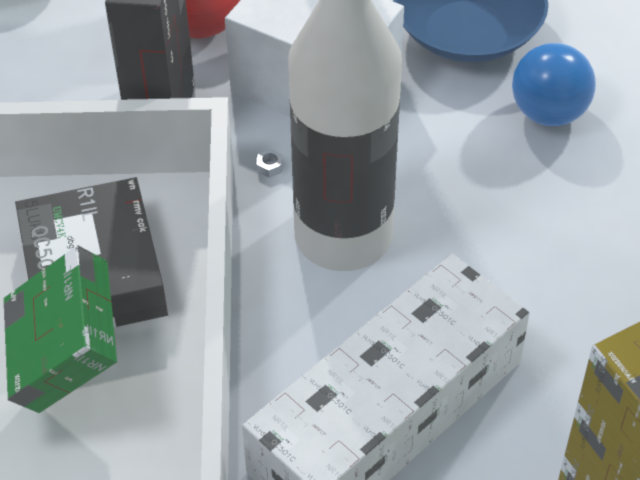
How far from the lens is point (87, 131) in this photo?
3.593 ft

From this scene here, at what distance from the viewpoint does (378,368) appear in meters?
0.947

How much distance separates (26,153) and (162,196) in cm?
11.1

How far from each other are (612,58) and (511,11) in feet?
0.317

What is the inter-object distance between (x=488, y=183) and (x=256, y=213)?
18.5cm

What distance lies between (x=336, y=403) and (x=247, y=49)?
13.42 inches

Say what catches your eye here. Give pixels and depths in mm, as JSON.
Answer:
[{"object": "box", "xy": [391, 382], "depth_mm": 940}]

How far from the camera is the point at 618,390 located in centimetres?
67.5

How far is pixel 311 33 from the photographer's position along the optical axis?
36.36 inches

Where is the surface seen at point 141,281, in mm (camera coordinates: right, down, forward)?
(-128, 30, 1022)

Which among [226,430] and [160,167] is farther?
[160,167]

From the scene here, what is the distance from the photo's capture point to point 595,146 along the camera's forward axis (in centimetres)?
115.4

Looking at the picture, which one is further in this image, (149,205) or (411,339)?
(149,205)

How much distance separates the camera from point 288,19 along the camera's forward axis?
3.693ft

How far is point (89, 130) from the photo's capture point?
1094 millimetres

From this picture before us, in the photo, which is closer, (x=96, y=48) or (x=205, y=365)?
(x=205, y=365)

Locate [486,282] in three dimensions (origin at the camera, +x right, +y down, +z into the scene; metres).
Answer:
(0.115, 0.029, 0.990)

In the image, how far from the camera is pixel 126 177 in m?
1.133
